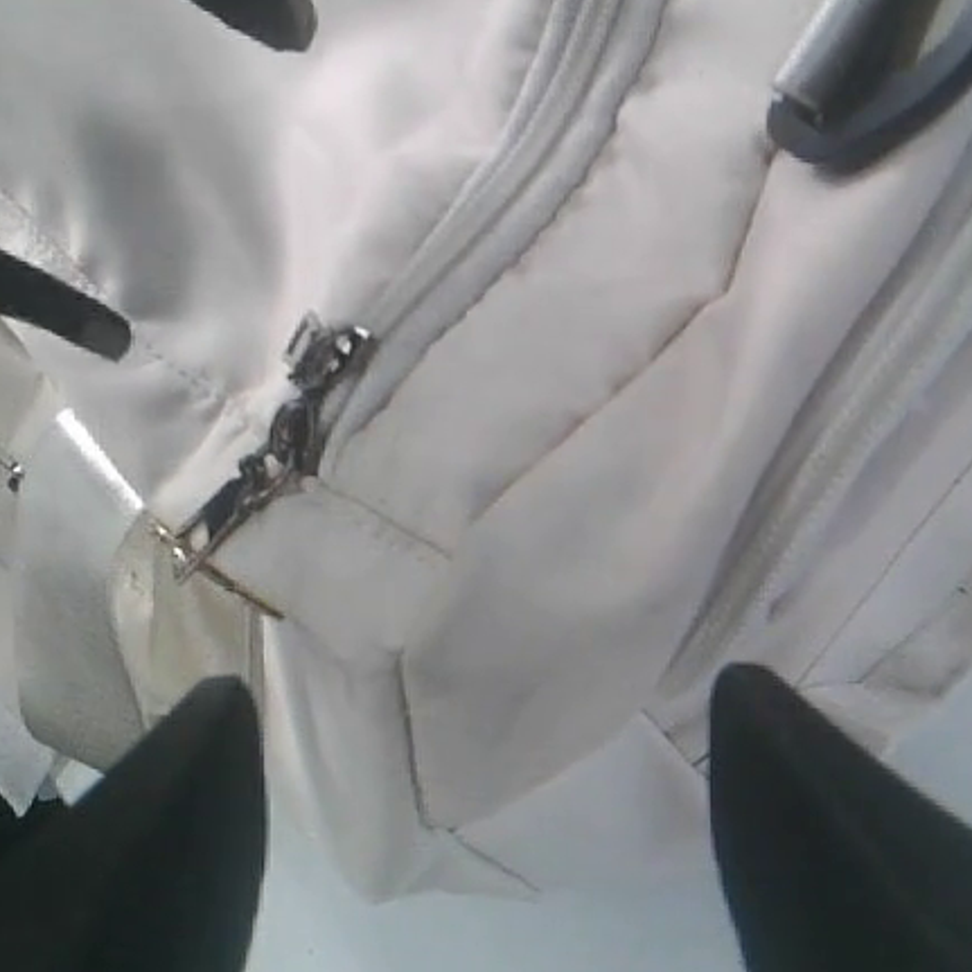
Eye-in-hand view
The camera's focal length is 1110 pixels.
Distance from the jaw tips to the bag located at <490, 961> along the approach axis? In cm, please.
14 centimeters

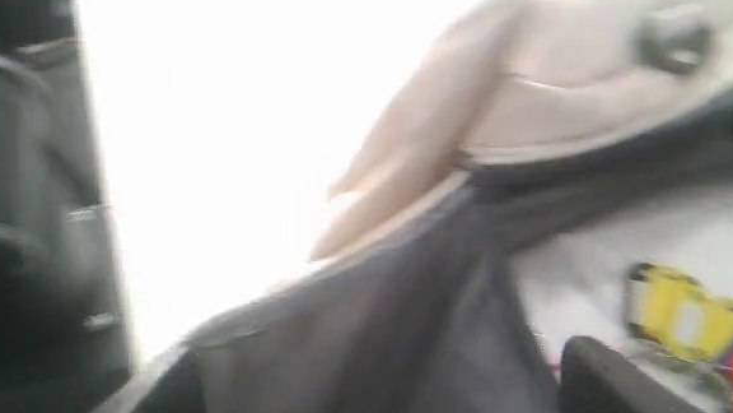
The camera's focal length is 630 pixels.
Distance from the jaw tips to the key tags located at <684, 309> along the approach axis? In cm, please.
21 centimeters

